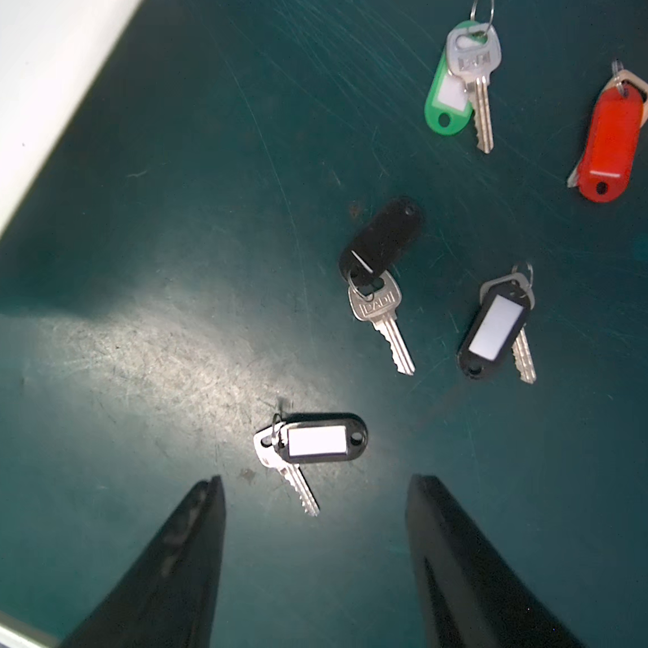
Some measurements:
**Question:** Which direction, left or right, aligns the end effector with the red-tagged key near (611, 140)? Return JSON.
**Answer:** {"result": "right"}

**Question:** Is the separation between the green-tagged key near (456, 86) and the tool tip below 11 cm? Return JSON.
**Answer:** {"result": false}

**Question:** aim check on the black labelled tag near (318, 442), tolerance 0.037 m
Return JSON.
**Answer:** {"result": false}

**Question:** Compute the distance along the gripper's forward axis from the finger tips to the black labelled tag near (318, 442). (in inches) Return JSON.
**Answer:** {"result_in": 3.4}

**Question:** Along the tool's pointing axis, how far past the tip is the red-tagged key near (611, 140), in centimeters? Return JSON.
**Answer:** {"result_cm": 12.8}

